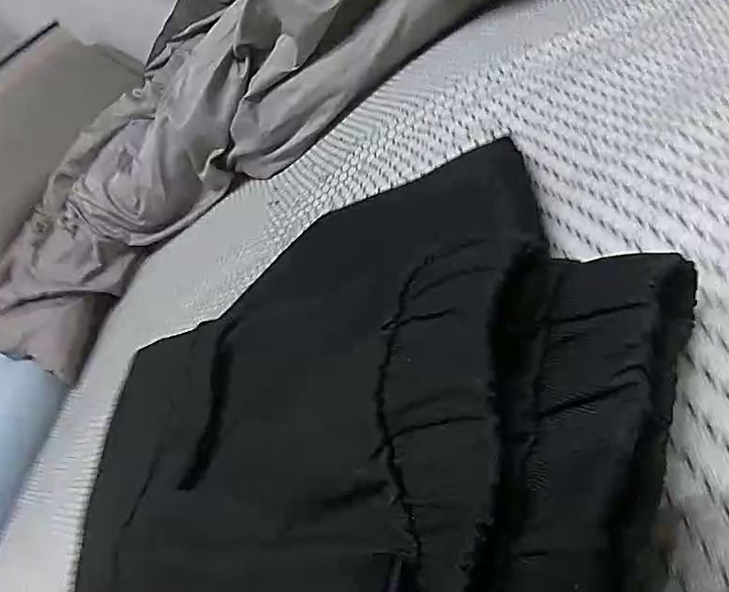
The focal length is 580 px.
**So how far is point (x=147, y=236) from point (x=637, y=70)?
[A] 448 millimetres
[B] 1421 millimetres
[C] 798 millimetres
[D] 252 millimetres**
C

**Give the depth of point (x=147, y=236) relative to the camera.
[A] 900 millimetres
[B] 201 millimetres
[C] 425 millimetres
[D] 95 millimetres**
A

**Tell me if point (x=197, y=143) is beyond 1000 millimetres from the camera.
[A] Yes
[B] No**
B

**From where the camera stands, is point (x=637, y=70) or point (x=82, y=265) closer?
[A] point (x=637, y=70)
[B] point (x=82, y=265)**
A

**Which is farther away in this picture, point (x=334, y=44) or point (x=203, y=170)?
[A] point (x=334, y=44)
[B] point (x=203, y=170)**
B

